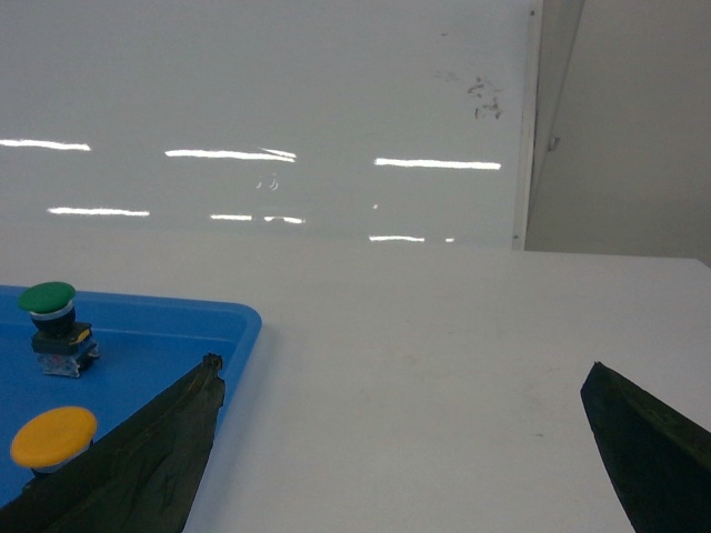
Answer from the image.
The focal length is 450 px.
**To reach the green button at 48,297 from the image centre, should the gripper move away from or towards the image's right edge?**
Away from

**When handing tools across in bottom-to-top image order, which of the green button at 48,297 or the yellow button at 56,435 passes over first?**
The yellow button

